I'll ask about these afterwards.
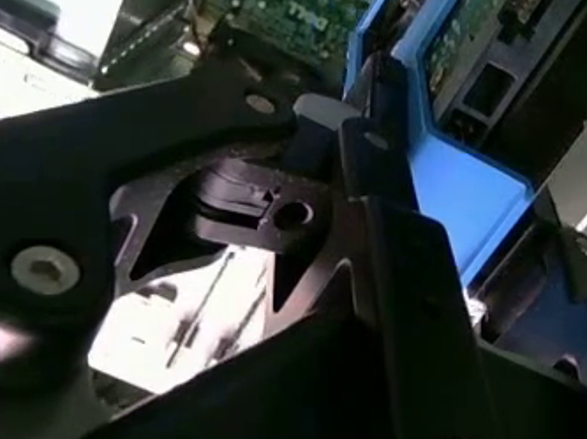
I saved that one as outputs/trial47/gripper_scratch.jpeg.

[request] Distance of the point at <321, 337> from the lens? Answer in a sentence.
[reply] The point at <321, 337> appears at a camera distance of 8.3 cm.
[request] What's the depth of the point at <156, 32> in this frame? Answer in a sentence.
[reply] The range from the camera to the point at <156, 32> is 39.7 cm.
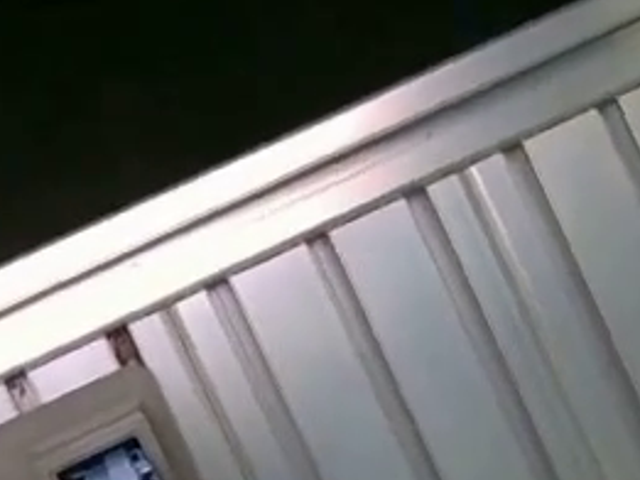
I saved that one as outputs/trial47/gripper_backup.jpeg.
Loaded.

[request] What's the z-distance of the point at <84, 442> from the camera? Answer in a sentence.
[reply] The point at <84, 442> appears at a camera distance of 31.4 cm.
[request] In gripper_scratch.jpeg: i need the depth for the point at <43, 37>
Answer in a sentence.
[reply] In camera coordinates, the point at <43, 37> has a depth of 31.7 cm.
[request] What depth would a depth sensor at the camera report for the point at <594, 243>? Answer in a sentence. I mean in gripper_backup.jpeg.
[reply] Relative to the camera, the point at <594, 243> sits at a depth of 38.1 cm.
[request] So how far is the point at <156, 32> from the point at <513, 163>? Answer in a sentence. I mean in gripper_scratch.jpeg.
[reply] Measured point to point, the point at <156, 32> and the point at <513, 163> are 30.2 cm apart.
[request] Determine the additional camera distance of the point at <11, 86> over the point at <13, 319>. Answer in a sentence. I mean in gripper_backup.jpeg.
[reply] The camera's distance to the point at <11, 86> is greater than its distance to the point at <13, 319> by 80.7 cm.
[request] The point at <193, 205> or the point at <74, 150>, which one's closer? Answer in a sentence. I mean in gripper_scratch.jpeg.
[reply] From the camera's viewpoint, the closer of the point at <74, 150> and the point at <193, 205> is the point at <74, 150>.
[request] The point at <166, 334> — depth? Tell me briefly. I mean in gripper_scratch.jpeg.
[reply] The depth of the point at <166, 334> is 60.4 cm.
